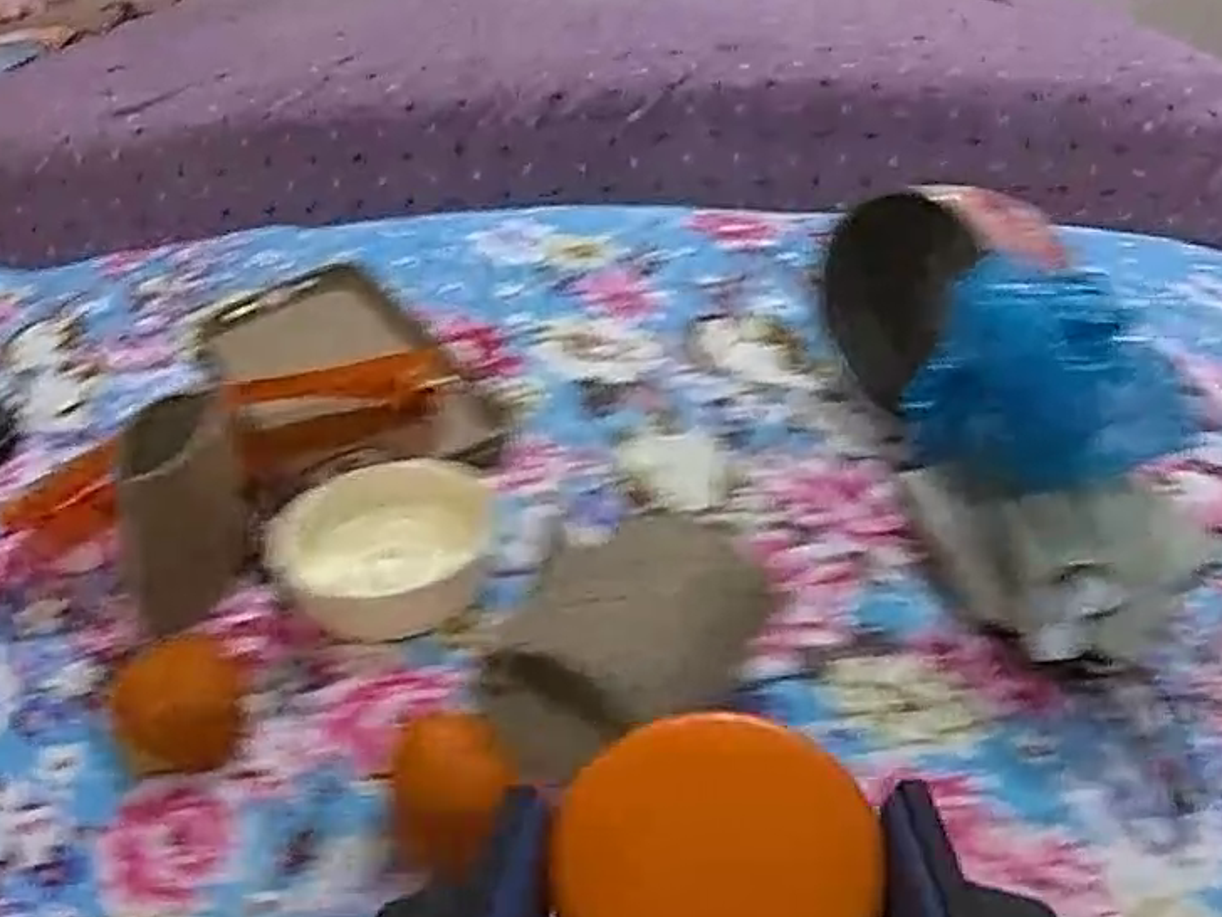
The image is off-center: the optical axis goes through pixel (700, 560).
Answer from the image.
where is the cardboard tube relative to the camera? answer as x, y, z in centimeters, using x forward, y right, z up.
(23.7, -13.3, 0.6)

